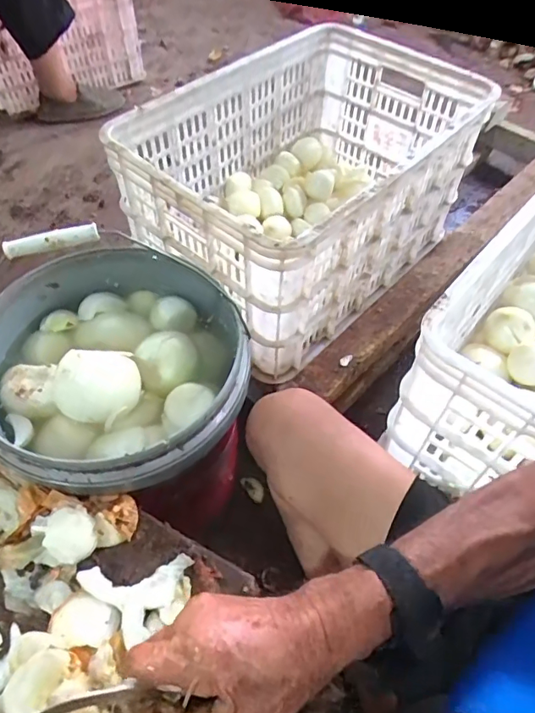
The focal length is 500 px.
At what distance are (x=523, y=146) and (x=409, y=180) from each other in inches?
29.05

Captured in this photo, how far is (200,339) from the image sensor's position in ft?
2.11

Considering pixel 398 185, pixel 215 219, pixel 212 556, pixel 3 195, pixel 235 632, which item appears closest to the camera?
pixel 235 632

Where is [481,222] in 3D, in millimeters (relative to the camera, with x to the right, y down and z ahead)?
(419, -263, 981)

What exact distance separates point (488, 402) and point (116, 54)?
133.5 centimetres

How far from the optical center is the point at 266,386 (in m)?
0.76

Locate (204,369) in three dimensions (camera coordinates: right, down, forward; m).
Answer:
(-0.079, 0.016, 0.624)

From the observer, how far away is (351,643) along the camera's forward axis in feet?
0.98

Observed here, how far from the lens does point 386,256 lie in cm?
79.7

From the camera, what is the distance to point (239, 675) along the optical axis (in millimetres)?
280

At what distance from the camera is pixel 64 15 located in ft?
3.73

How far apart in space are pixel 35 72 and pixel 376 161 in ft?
3.01

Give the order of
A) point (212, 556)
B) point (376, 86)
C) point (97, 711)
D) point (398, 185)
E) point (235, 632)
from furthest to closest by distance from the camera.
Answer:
point (376, 86) → point (398, 185) → point (212, 556) → point (97, 711) → point (235, 632)

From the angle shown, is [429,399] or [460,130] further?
[460,130]

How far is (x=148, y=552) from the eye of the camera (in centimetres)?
48.7

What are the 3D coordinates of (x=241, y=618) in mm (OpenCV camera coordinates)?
(-16, 159, 305)

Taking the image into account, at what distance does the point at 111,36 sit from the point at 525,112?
4.074 ft

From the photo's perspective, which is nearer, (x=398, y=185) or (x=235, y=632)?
(x=235, y=632)

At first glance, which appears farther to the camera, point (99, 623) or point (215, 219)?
point (215, 219)

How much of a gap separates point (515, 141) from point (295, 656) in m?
1.27

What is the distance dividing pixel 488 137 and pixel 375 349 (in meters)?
0.79

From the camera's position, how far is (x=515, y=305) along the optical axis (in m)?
0.74

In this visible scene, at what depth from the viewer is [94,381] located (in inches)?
20.72
